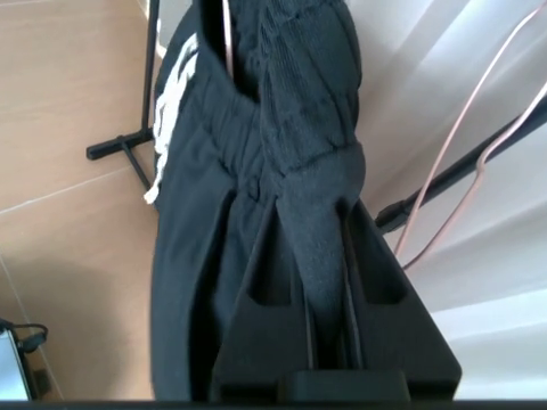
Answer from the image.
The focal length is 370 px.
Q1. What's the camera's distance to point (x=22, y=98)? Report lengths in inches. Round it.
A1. 51 in.

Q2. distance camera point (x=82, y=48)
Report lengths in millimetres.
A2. 1475 mm.

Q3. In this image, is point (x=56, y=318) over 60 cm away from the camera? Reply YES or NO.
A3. YES.

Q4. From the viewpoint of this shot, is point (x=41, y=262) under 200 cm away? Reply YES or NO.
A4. YES.

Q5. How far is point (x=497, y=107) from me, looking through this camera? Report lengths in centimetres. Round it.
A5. 59 cm.

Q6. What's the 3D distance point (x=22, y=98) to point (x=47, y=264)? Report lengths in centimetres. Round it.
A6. 61 cm.

